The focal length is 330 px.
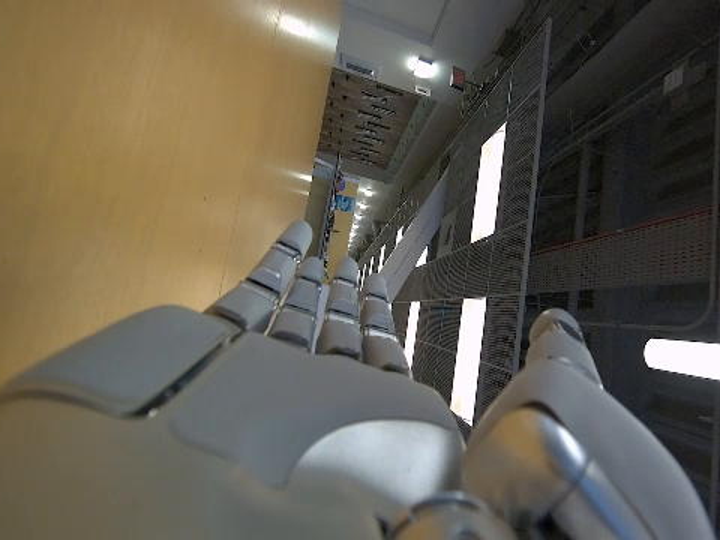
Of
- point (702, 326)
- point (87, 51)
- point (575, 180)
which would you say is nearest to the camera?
point (87, 51)

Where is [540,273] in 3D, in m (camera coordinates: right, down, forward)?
(1.545, 0.029, 2.648)

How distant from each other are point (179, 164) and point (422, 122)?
6.101m

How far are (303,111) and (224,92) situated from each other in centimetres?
51.8

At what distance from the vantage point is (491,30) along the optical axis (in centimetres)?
405.9

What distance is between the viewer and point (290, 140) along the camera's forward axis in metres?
0.764

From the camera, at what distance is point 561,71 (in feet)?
10.569

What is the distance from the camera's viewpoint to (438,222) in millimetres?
5004

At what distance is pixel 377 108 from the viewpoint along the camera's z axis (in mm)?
5933

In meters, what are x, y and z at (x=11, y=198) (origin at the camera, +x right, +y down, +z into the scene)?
(-0.158, -0.030, 0.176)

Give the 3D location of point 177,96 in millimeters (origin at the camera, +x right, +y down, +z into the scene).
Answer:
(-143, -128, 292)

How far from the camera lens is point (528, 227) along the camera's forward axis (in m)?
2.665

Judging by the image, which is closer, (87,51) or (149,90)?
(87,51)

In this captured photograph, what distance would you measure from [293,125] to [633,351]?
227.1cm

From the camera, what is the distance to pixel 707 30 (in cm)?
187.3

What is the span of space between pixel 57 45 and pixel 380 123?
6.488m

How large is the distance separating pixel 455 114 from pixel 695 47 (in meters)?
3.755

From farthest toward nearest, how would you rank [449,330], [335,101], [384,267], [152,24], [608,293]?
[335,101], [384,267], [449,330], [608,293], [152,24]

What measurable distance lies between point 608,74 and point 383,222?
14.134 ft

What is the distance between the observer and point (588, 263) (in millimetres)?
2157

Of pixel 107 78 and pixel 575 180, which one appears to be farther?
pixel 575 180

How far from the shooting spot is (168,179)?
30.2cm

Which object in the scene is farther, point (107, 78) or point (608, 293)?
point (608, 293)
